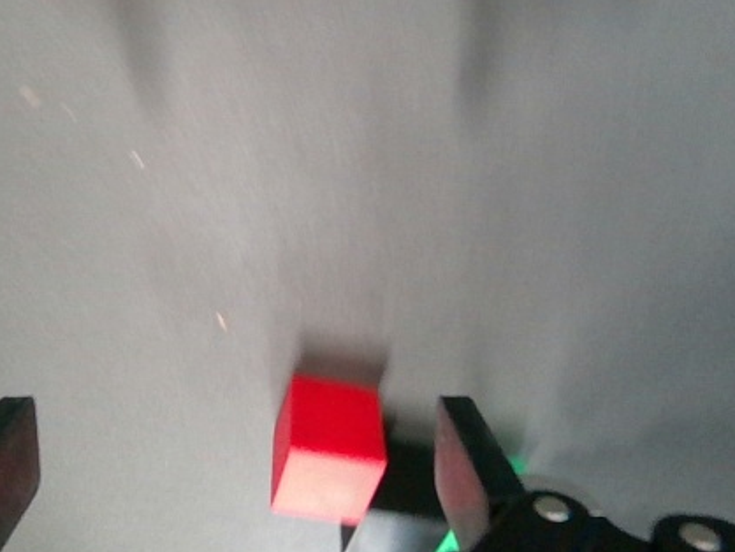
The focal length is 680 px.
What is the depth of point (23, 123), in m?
0.206
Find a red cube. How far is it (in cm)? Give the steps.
Location: (327, 447)
Edge pixels: (316, 518), (342, 383)
Size in the image = sqrt((342 - 316)^2 + (518 - 383)^2) = 137 px
Actual size ≈ 5.1 cm
Depth = focal length * actual size / size in the image = 680 * 5.1 / 137 = 25.3 cm
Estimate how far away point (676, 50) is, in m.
0.186
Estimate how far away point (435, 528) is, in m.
0.257
